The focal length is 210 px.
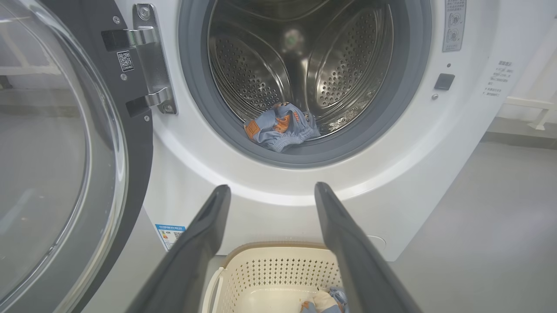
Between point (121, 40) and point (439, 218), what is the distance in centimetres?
85.2

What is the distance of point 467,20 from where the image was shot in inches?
9.35

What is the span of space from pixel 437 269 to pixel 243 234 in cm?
48.2

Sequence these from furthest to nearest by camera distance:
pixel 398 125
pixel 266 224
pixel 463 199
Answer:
pixel 463 199 → pixel 266 224 → pixel 398 125

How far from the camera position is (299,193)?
1.302ft

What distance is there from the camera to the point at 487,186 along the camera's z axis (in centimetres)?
78.5

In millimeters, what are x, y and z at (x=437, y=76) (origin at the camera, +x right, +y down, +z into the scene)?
(213, -101, 276)

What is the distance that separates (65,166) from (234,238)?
13.26 inches

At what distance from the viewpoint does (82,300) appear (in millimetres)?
156

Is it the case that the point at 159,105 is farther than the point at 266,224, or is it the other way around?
the point at 266,224

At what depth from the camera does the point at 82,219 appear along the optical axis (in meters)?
0.20

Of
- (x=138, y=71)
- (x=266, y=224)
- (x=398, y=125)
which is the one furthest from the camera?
(x=266, y=224)

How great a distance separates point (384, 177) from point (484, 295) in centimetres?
41.6

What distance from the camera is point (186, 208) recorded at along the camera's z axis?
402mm

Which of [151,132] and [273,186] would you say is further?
[273,186]

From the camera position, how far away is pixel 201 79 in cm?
28.3

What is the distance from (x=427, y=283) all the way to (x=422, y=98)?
44.3 cm

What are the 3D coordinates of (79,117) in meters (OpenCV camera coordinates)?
(-0.176, -0.031, 0.181)

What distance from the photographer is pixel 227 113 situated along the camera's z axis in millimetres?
339

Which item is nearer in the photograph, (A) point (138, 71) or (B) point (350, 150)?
(A) point (138, 71)

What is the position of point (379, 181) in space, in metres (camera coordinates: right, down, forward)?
(0.173, 0.051, 0.363)

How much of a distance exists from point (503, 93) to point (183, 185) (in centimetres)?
49.8

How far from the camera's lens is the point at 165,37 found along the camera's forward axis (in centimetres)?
25.3
